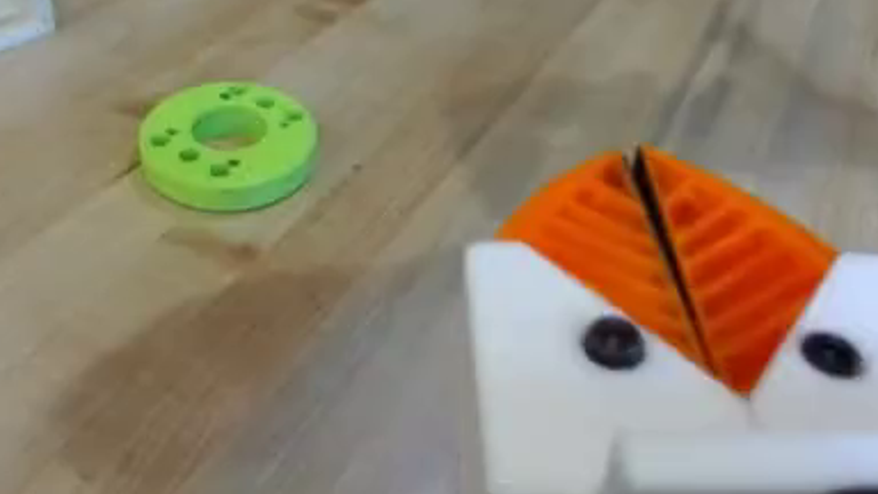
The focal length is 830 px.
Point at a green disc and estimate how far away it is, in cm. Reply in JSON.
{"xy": [227, 133], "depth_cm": 44.1}
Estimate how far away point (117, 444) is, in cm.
30.3
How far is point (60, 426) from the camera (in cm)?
30.7
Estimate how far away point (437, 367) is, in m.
0.346
